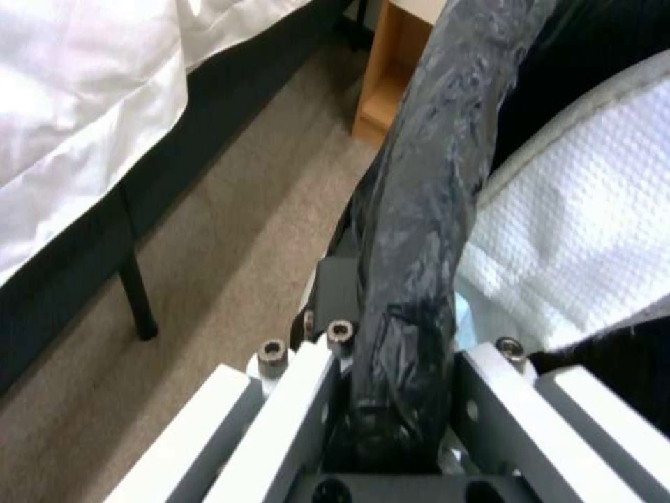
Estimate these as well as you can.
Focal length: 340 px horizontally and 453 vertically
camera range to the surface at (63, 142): 7.9 in
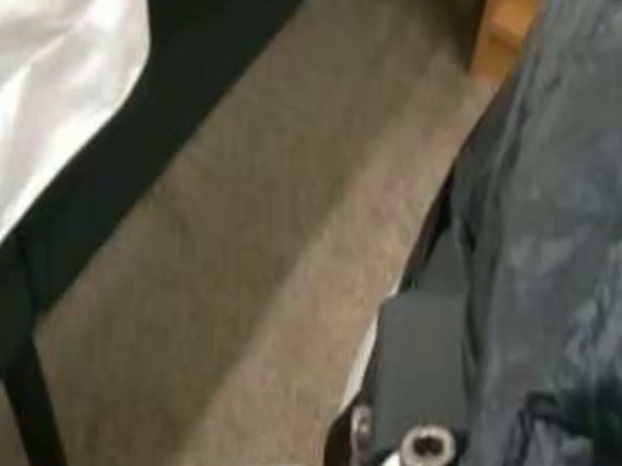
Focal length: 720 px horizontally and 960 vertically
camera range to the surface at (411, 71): 35.8 in
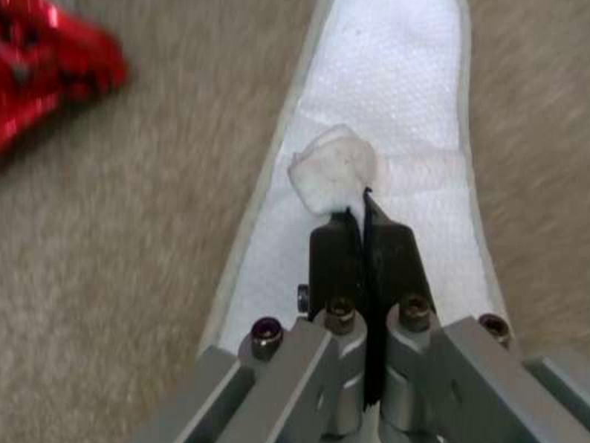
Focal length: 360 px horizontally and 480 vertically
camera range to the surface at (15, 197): 7.3 in
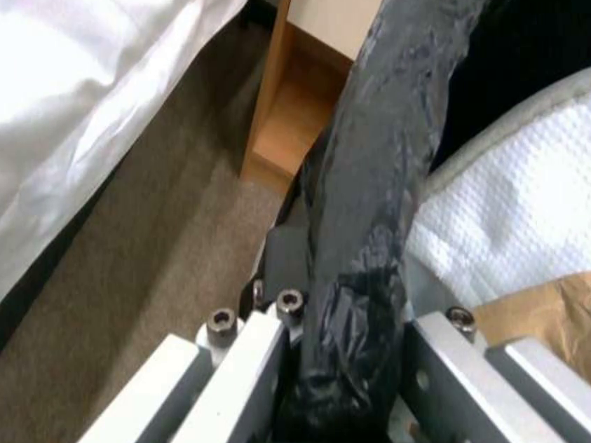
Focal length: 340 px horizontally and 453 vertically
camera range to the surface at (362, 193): 3.0 in
